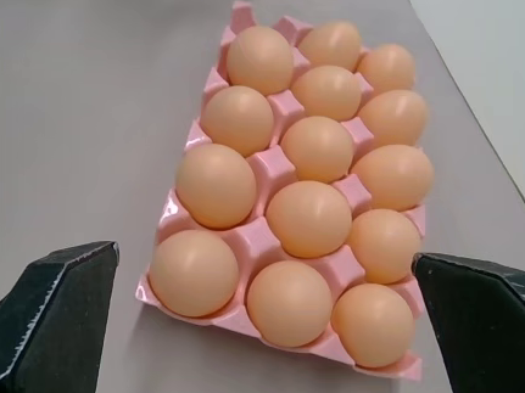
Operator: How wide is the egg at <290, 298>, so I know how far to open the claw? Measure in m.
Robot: Somewhere near 0.037 meters.
